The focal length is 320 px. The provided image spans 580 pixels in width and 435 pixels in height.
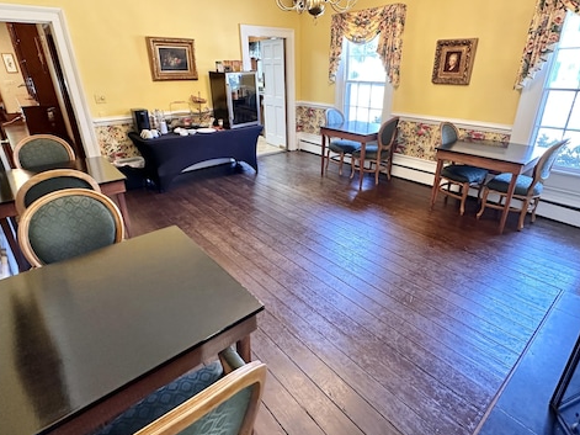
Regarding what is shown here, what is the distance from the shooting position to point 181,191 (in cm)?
418

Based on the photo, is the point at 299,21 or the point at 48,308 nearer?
the point at 48,308

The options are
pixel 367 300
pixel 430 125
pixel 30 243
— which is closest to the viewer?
pixel 30 243

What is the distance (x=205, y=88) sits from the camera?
14.9 feet

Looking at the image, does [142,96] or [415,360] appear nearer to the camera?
[415,360]

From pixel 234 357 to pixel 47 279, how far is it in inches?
31.9

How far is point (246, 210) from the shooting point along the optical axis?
11.9 ft

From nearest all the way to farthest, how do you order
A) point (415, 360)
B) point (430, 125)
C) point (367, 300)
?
point (415, 360) → point (367, 300) → point (430, 125)

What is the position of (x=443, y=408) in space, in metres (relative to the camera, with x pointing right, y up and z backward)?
(0.74, -0.91, -1.58)

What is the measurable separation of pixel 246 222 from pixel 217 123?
6.52 feet

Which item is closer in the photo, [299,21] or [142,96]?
[142,96]

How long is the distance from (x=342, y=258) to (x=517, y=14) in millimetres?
3010

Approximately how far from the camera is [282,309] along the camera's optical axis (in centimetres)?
220

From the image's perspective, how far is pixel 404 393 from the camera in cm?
165

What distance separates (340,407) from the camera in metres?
1.60

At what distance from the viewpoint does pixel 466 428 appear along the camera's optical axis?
4.94 feet

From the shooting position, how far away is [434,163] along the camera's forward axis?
4119 mm

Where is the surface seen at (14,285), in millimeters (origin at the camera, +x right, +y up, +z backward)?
(-1033, -248, -1238)

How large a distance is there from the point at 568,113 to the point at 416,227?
1.83 m

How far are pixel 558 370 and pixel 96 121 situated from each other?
4.74 metres

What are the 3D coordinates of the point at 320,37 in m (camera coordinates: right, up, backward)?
(0.50, 2.90, -4.94)

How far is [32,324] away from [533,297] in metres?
2.80

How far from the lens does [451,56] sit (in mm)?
3548
